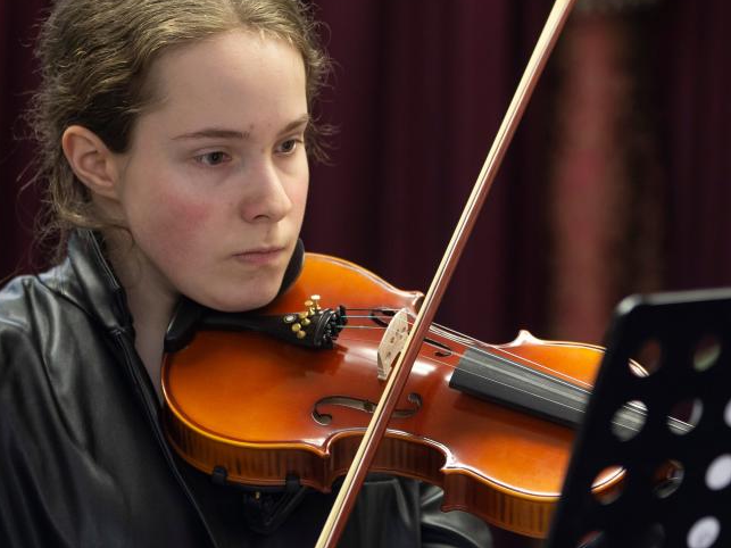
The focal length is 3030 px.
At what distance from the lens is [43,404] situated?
8.14ft

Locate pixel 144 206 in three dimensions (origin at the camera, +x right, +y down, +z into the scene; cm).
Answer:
(-18, -6, 251)

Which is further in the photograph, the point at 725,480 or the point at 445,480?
the point at 445,480

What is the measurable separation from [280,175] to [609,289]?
295 centimetres

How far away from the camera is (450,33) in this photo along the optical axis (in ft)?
17.6

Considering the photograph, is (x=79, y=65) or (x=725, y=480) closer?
(x=725, y=480)

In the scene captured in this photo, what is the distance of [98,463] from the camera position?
8.13 ft

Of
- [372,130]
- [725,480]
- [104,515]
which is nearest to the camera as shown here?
[725,480]

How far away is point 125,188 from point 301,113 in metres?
0.16

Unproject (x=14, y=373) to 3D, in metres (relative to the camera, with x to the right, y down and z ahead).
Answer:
(-0.29, 0.08, 2.49)

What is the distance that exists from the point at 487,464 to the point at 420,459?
0.08 metres

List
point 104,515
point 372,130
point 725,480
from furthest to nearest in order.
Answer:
point 372,130, point 104,515, point 725,480

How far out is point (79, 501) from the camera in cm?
244

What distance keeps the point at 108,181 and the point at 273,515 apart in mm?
328

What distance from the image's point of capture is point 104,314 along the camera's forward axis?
2568 mm

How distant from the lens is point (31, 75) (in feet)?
17.2

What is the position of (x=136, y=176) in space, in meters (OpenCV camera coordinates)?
(-0.19, -0.08, 2.52)

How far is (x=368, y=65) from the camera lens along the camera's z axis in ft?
17.3

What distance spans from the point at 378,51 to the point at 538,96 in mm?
317

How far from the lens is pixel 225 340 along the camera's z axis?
8.62 feet

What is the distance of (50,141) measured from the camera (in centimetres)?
271

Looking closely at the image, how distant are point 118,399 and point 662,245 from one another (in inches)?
120

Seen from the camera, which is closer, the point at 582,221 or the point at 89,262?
the point at 89,262
